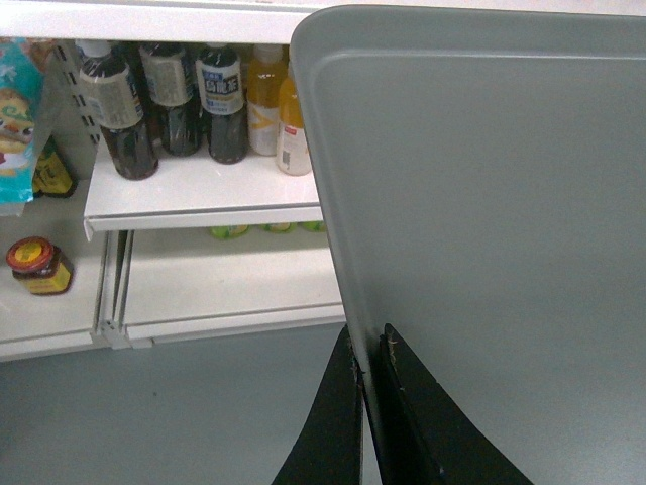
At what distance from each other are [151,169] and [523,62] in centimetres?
60.1

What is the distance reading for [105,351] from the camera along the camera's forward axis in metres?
0.93

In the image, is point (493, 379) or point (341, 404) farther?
point (493, 379)

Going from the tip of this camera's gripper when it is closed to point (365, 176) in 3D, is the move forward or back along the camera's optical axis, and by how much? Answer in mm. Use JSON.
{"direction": "forward", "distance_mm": 31}

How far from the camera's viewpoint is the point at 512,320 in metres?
0.11

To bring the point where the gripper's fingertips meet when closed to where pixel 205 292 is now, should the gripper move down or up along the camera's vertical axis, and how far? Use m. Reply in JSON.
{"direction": "down", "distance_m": 0.065}

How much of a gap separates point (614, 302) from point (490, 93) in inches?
3.73

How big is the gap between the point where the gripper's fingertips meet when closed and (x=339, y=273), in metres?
0.02

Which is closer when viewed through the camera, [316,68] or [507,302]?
[507,302]

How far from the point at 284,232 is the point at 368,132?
810mm

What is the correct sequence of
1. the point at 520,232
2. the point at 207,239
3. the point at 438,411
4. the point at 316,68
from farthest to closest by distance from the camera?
the point at 207,239, the point at 316,68, the point at 520,232, the point at 438,411

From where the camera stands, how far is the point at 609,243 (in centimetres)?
12.9

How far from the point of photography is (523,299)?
0.373 feet

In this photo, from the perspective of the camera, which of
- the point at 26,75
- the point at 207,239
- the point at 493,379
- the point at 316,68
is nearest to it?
the point at 493,379

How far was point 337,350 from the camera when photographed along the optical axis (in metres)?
0.08

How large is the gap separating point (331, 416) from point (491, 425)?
45 mm

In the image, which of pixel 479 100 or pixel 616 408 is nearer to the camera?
pixel 616 408

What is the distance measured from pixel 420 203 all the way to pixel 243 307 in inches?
29.49

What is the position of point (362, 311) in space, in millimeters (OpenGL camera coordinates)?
(8, -15, -102)

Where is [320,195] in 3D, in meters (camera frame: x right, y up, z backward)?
(-0.002, 0.015, -0.114)

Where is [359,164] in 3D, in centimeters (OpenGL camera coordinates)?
(1.0, 2.8, -13.4)

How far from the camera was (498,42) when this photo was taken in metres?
0.18

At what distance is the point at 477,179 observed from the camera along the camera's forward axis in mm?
138

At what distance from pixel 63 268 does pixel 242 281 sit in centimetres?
33.7

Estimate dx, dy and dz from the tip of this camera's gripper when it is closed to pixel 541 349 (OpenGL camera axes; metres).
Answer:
(0.047, -0.003, -0.006)

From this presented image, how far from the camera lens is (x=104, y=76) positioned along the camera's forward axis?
51.4cm

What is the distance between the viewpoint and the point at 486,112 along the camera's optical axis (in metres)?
0.16
